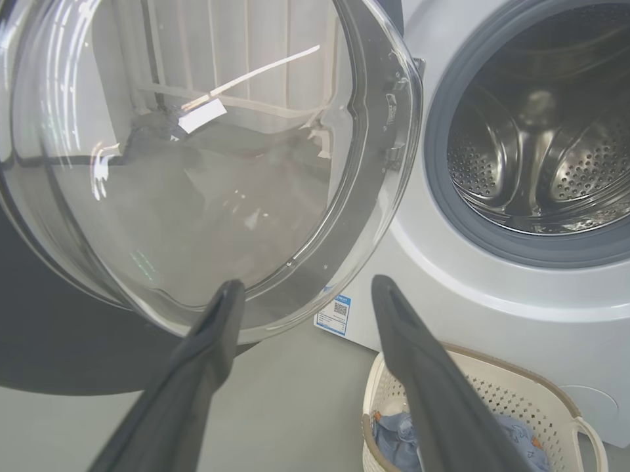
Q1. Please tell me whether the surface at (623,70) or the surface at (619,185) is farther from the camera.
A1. The surface at (619,185) is further away.

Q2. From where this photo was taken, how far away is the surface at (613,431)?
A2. 499 millimetres or so.

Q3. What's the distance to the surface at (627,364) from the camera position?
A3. I'd say 439 millimetres.

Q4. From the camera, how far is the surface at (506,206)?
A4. It's about 450 millimetres away.

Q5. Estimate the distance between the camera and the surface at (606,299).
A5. The camera is 423 millimetres from the surface at (606,299).

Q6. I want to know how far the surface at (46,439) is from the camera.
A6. Estimated at 469 millimetres.

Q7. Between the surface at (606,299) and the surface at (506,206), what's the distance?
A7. It's about 178 millimetres.

